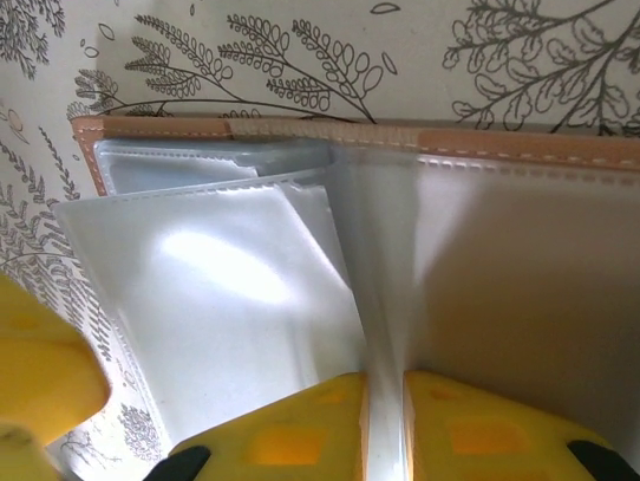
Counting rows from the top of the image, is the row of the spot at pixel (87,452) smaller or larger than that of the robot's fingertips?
The row number is larger for the spot at pixel (87,452).
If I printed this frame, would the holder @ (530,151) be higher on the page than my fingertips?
Yes.
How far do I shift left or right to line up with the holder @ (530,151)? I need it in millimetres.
Best guess: 20mm right.
